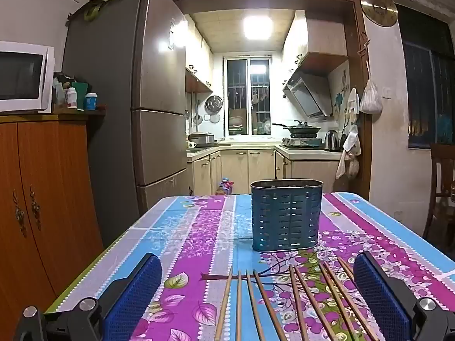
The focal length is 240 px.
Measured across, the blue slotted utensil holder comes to 14 centimeters.
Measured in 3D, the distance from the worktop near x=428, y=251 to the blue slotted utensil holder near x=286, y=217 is 35 centimeters.
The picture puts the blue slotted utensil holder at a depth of 47 centimeters.
